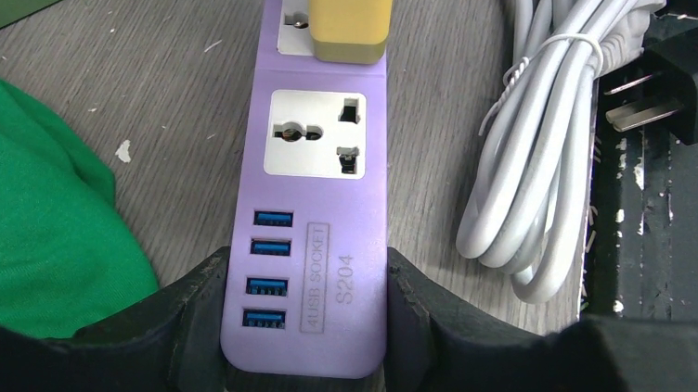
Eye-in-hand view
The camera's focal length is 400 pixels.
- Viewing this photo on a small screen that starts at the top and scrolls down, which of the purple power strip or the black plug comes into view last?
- the purple power strip
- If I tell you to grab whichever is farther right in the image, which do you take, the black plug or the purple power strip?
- the black plug
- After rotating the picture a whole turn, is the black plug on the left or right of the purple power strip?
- right
